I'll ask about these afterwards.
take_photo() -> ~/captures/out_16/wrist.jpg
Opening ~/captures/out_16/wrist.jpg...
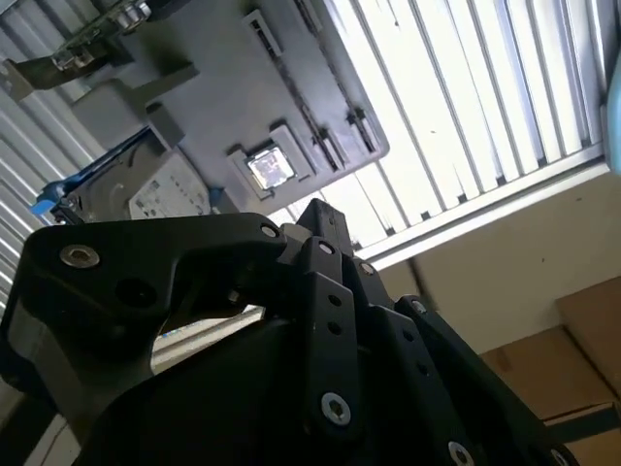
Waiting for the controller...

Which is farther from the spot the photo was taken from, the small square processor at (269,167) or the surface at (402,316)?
the small square processor at (269,167)

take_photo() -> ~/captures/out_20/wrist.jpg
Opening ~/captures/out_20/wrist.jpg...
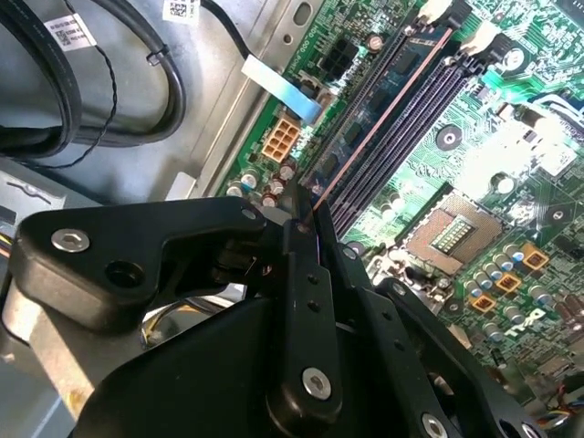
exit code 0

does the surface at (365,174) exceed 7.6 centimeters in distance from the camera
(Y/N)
Y

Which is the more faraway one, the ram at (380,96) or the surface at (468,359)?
the ram at (380,96)

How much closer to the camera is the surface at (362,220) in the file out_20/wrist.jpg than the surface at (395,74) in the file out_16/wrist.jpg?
13.8 centimeters

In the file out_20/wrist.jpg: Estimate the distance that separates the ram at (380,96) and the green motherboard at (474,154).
5.6 centimeters

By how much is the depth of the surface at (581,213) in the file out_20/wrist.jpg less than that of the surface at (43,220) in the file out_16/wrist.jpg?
22.4 centimeters

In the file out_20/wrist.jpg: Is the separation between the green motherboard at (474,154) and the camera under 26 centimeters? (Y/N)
Y

